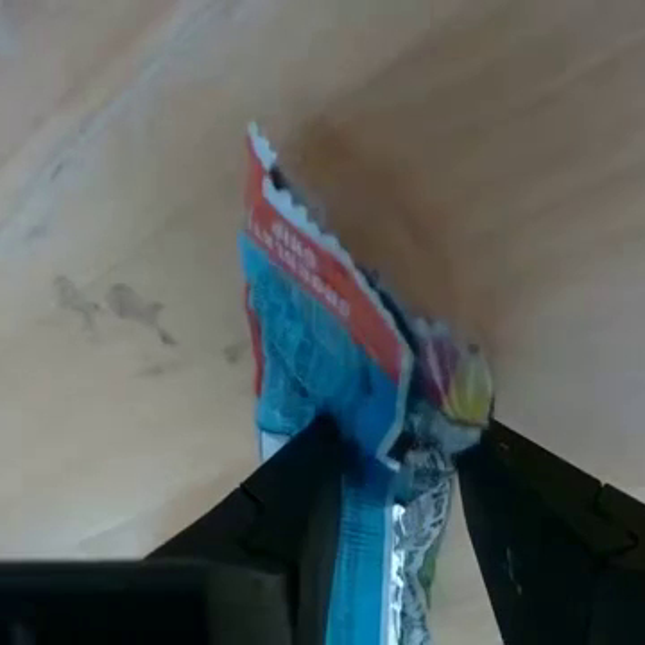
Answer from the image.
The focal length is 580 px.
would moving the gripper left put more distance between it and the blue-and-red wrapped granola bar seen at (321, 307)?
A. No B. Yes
A.
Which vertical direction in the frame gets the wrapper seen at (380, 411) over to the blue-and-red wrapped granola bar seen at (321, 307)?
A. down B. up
B.
